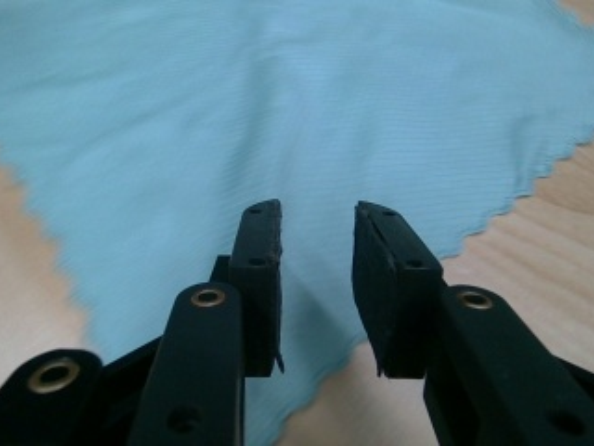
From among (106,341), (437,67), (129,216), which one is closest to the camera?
(106,341)

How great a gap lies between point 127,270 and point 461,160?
13.2 centimetres

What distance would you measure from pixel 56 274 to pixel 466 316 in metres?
0.12

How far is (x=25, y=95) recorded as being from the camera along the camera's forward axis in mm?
171

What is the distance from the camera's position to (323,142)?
164mm

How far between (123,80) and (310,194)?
3.99 inches

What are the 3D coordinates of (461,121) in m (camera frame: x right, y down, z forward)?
(0.070, -0.043, 0.174)

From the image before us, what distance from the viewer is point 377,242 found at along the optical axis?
0.276ft

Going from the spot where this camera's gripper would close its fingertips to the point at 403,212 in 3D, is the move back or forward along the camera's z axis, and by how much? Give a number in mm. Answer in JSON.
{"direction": "forward", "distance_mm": 36}

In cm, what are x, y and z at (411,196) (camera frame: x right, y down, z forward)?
(4.3, -1.0, 15.3)

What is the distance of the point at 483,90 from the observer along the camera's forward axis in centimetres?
18.5

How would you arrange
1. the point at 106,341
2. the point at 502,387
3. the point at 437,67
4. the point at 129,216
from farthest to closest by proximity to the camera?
the point at 437,67 > the point at 129,216 > the point at 106,341 > the point at 502,387

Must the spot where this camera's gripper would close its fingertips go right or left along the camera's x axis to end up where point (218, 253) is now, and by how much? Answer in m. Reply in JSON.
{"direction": "left", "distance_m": 0.032}

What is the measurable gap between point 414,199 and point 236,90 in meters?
0.09

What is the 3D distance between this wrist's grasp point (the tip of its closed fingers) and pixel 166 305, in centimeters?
5.3

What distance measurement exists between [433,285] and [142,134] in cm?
13.3

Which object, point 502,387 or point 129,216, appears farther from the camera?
point 129,216

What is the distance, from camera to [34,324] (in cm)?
12.2

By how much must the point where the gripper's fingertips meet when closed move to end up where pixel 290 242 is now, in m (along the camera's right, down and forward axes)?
(-0.008, 0.000, 0.028)

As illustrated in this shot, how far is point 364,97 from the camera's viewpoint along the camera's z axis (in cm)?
17.7

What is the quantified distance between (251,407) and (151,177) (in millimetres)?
90

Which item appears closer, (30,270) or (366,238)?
(366,238)

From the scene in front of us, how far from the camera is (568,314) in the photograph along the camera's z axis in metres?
0.13

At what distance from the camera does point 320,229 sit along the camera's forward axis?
0.472ft

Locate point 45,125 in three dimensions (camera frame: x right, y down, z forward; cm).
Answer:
(-10.4, -4.0, 16.3)

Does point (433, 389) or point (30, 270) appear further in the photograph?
point (30, 270)

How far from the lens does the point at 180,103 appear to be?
0.17 meters
